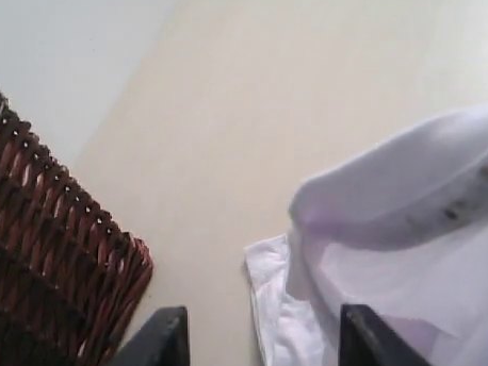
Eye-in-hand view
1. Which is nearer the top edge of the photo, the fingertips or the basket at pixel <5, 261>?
The basket at pixel <5, 261> is nearer the top of the photo than the fingertips.
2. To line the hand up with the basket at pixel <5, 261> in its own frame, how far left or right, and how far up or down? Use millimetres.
You'd move 180 mm left and 97 mm down.
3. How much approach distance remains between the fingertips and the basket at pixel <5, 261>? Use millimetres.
Approx. 235 mm.
